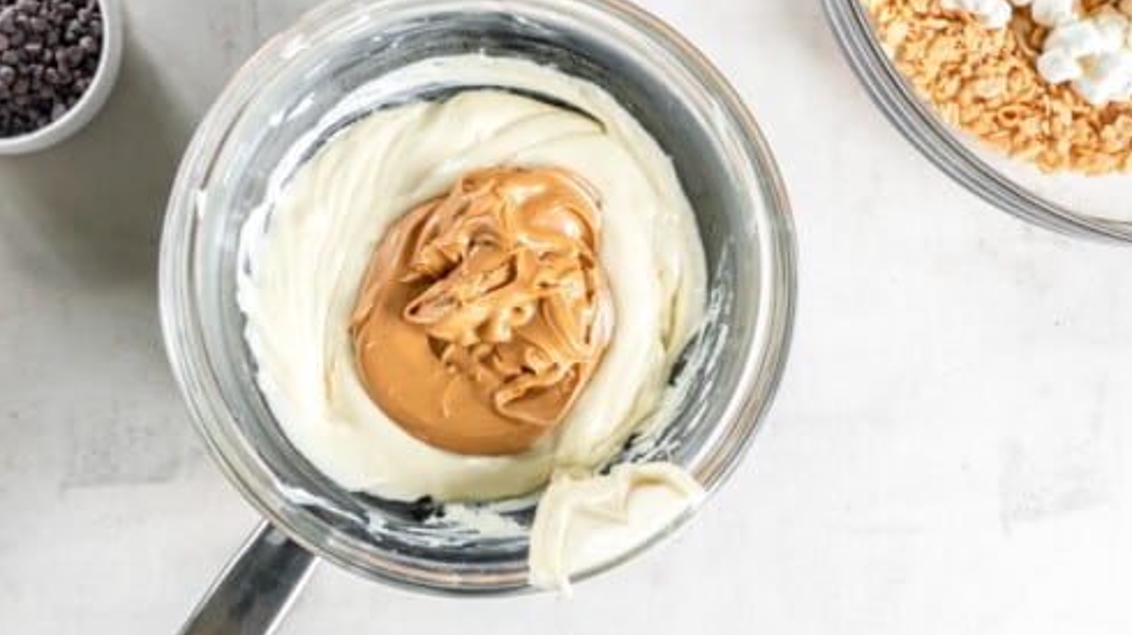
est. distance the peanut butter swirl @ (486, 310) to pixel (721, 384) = 6.9cm
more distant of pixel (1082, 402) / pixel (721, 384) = pixel (1082, 402)
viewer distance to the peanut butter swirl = 42.5cm
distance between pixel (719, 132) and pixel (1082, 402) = 18.3cm
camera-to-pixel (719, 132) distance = 44.3cm
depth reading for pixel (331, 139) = 46.7cm
